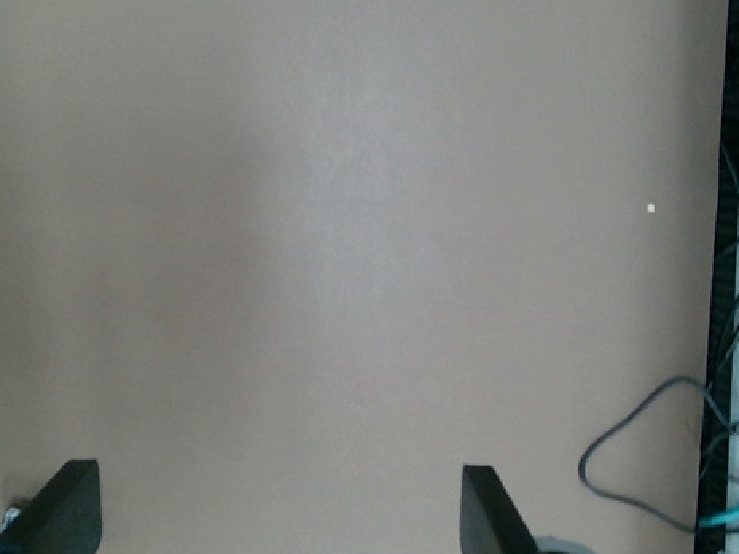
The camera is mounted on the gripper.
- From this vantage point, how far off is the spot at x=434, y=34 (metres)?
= 0.482
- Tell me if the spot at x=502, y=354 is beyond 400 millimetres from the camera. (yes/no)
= Yes
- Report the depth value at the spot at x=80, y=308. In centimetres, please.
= 47.8
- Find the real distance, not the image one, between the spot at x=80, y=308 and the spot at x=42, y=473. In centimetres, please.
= 14.3
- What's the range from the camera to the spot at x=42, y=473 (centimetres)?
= 49.3
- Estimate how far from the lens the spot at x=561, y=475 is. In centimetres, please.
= 55.0
